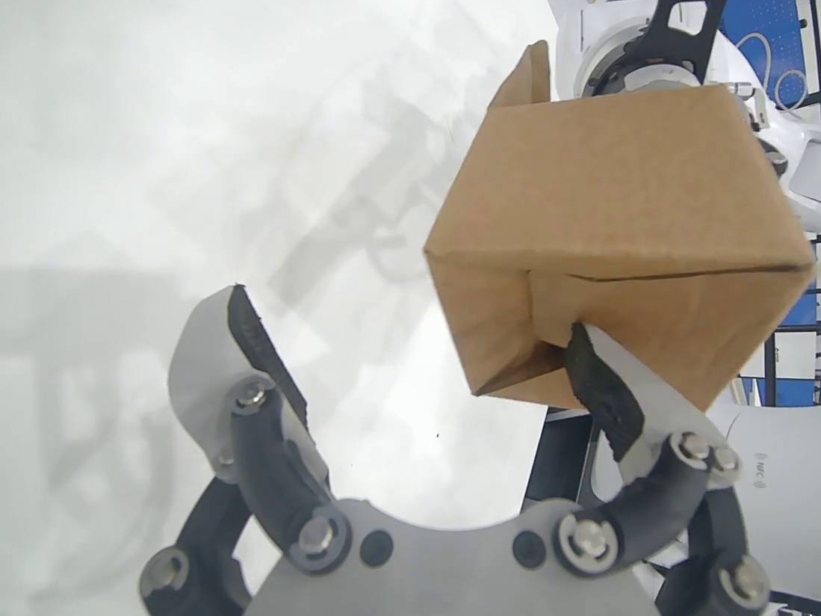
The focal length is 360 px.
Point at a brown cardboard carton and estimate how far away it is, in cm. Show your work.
Position in the image: (620, 195)
Edge pixels: (429, 266), (807, 241)
Size in the image = sqrt((807 - 429)^2 + (266 - 241)^2) = 379 px
Physical size: about 8.2 cm
Depth = focal length * physical size / size in the image = 360 * 8.2 / 379 = 7.8 cm
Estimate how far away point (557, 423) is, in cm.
79.9
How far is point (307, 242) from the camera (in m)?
0.221
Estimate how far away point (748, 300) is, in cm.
7.7
